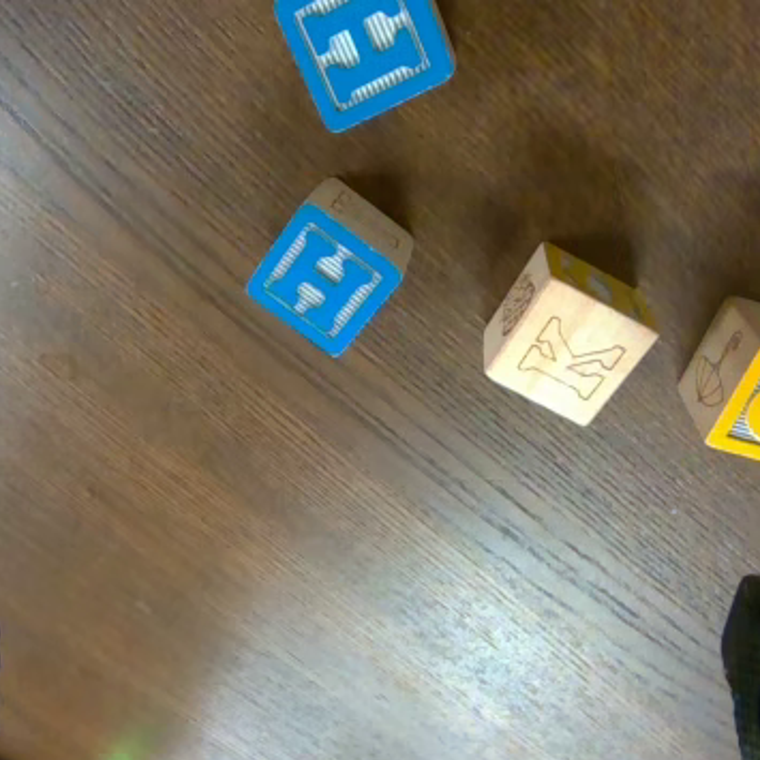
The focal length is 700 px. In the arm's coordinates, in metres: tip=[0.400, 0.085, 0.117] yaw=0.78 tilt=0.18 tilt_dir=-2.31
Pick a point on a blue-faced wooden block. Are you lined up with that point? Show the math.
Blue-faced wooden block: pixel (330, 270)
Where the gripper would land: (414, 315)
Error right in the image ≈ -0.018 m
Error up in the image ≈ 0.022 m
Image right, in the arm's axes = (cos(yaw), sin(yaw)) = (cos(0.78), sin(0.78)) = (0.711, 0.703)
Image up, in the arm's axes = (-sin(yaw), cos(yaw)) = (-0.703, 0.711)
Move = error right × image right + error up × image up = -0.018 × (0.711, 0.703) + 0.022 × (-0.703, 0.711) = (-0.028, 0.003) m
New position = tip + move = (0.400, 0.085) + (-0.028, 0.003) = (0.372, 0.088) m
Distance to move = √((-0.028)² + 0.003²) = 0.028 m
Lined up (within 0.02 m)? 0.028 ≥ 0.02, so no
